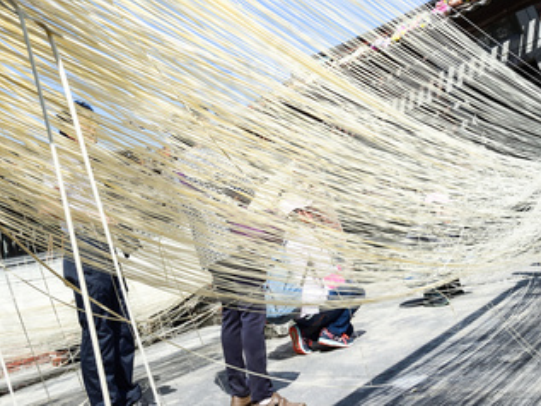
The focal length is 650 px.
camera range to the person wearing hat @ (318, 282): 425 centimetres
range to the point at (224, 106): 377 centimetres
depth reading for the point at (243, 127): 387 centimetres
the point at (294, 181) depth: 416 centimetres
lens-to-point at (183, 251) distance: 397 centimetres
